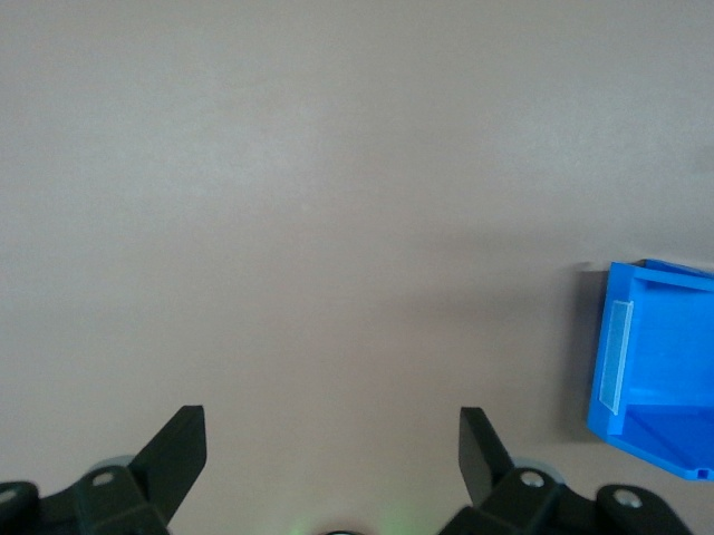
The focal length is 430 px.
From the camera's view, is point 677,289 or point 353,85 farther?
point 677,289

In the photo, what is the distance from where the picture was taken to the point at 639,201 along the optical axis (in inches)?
21.66

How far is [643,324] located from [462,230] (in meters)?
0.28

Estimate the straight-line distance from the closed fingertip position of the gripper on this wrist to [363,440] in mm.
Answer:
491

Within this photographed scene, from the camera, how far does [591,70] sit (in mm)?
526

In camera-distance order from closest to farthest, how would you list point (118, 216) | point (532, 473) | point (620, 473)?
point (532, 473) → point (118, 216) → point (620, 473)

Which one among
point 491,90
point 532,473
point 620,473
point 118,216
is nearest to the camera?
point 532,473

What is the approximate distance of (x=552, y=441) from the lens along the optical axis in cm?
61.2

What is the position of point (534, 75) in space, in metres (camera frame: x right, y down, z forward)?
(0.215, -0.243, 0.529)

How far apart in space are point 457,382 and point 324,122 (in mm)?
393

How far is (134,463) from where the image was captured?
0.380 feet

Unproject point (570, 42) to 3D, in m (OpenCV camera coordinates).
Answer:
(0.256, -0.280, 0.522)

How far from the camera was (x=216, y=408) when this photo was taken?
61.7 cm

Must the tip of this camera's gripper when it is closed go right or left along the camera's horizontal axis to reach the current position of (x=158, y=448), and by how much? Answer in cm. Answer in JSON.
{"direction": "left", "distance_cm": 4.7}

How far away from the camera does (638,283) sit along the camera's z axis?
532 millimetres

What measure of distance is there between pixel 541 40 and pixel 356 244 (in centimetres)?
33.8

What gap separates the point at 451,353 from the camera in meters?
0.59

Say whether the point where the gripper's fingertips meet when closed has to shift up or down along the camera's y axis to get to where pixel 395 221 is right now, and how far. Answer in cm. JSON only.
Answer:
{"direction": "up", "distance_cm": 12.9}

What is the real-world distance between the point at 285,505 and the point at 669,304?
2.019 feet

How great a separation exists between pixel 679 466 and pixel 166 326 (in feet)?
2.18

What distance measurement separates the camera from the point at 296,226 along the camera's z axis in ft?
1.87

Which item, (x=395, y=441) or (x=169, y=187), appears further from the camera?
(x=395, y=441)

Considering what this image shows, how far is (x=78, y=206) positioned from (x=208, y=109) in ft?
0.71

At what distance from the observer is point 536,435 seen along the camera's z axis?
61.1 cm

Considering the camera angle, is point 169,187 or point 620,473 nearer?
point 169,187

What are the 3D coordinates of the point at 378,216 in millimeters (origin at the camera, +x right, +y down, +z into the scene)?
(24, -72, 564)

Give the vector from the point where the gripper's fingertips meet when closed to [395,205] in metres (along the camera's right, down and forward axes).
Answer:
(0.056, -0.149, 0.397)
